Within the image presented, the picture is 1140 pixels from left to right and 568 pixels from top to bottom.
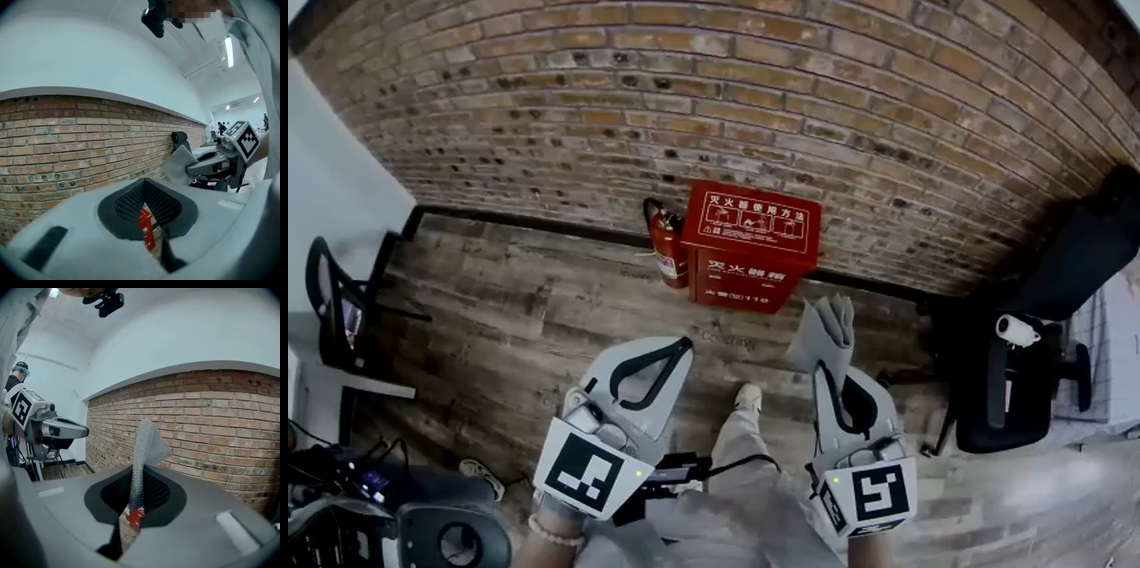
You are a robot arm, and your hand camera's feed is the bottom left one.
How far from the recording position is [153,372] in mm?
562

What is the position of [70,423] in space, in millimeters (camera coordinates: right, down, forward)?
(-188, -11, 183)

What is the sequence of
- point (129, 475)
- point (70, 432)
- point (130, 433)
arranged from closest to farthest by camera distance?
point (129, 475)
point (70, 432)
point (130, 433)

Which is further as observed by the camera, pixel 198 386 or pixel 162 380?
pixel 162 380

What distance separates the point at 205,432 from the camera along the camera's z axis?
0.451 m

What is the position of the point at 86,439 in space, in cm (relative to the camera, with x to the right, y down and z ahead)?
(-117.8, 25.3, 161.4)

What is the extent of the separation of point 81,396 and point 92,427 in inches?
33.23

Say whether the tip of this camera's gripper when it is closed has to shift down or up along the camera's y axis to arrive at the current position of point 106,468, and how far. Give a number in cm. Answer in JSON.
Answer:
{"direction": "down", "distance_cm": 54.4}

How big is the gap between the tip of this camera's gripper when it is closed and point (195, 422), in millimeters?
544

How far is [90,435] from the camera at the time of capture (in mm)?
1442

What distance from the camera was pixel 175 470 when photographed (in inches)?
21.70

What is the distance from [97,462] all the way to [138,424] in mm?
1075

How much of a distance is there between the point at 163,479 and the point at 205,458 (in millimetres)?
566

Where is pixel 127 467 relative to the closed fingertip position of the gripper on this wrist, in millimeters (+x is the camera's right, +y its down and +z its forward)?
(-7, -1, -14)

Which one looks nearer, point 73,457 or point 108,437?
point 108,437

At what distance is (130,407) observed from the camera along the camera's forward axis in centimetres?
85.0

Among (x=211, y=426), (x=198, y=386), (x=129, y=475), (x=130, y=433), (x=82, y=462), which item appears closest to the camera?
(x=129, y=475)

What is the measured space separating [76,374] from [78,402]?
685 millimetres

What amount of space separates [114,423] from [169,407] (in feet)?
2.182

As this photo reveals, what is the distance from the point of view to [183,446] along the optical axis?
0.532m

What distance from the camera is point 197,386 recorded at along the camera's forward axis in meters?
0.475

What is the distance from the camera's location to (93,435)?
4.463ft

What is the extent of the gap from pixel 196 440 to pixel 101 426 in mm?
1192

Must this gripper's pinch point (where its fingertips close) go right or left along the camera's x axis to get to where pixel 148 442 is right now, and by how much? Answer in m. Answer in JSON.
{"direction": "right", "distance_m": 0.019}

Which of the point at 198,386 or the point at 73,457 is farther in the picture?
the point at 73,457

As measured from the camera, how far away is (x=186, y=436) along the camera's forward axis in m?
0.525

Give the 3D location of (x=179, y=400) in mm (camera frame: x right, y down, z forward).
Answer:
(289, -199, 559)
